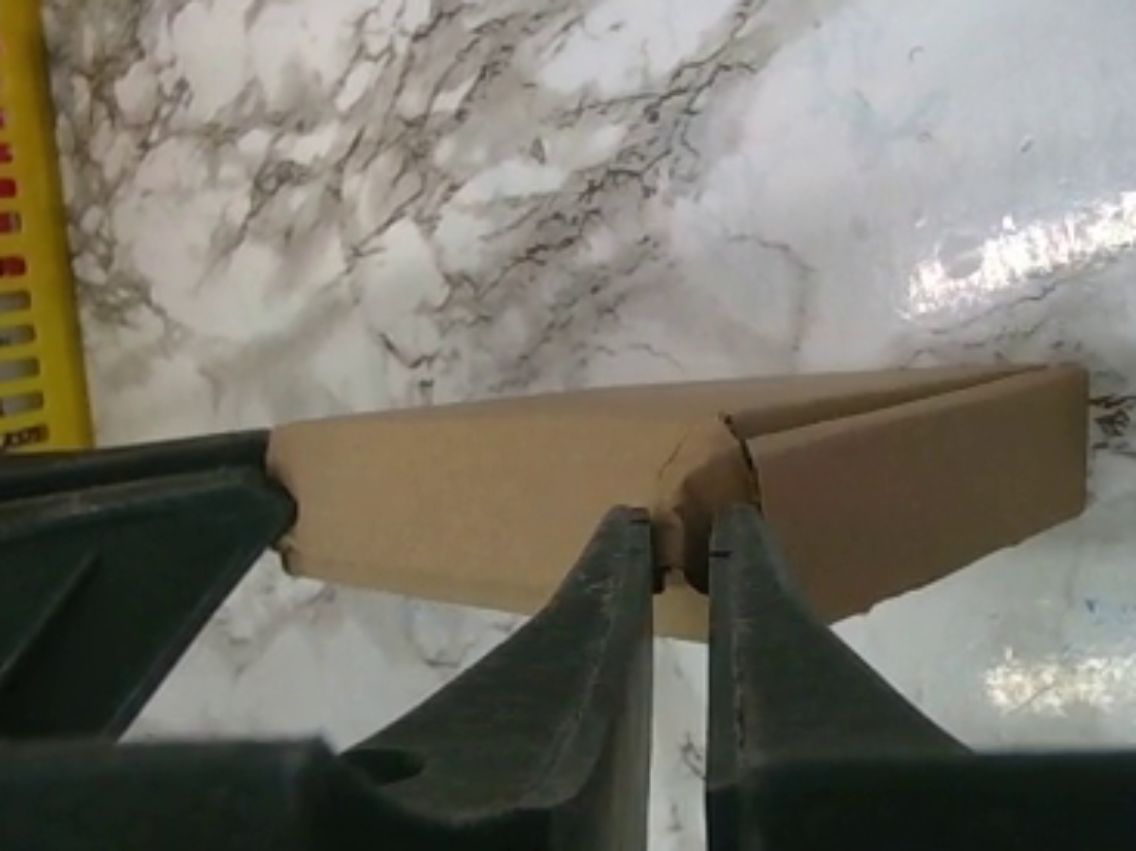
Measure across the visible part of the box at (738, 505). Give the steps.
Physical size: about 14.6 cm
Edges: (288, 537), (1085, 482)
Size in the image = sqrt((1085 - 288)^2 + (537 - 482)^2) = 799 px
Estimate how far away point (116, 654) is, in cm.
23.1
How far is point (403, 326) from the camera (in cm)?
34.9
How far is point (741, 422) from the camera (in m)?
0.154
